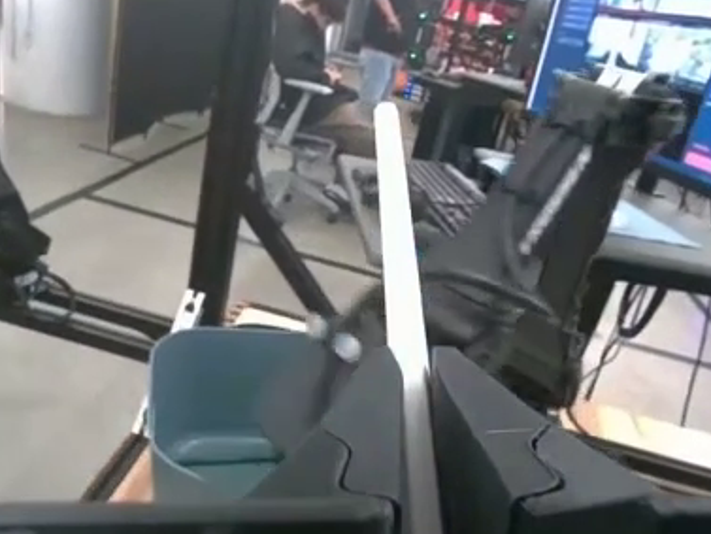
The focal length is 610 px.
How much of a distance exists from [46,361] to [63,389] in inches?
6.29

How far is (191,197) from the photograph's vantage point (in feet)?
11.713

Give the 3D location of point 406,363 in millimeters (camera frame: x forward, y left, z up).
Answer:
(105, -9, -16)

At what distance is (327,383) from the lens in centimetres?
29.7

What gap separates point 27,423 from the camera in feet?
5.602

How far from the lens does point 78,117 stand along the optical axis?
4391 mm

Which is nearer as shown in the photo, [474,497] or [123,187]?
[474,497]

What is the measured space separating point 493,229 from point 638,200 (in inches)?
43.96

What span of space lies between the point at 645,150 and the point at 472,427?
18.09 inches

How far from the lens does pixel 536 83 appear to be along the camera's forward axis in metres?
1.401

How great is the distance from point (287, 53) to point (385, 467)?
3.550 metres

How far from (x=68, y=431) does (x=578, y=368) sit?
1.559m

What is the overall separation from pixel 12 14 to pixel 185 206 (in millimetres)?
1844

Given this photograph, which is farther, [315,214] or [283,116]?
[315,214]

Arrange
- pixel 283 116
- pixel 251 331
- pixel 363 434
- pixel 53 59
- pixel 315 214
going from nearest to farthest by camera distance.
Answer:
pixel 363 434
pixel 251 331
pixel 283 116
pixel 315 214
pixel 53 59

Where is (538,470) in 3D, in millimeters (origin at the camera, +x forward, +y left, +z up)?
(64, -19, -21)

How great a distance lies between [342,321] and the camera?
0.310 metres

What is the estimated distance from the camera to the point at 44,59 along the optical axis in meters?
4.020

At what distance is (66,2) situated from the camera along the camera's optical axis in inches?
152.55

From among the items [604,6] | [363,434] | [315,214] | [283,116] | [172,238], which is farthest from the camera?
[315,214]

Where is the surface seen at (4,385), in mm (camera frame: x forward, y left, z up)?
(1827, 1057, -358)

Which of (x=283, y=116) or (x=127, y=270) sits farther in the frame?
(x=283, y=116)

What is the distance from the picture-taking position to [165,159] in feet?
13.283
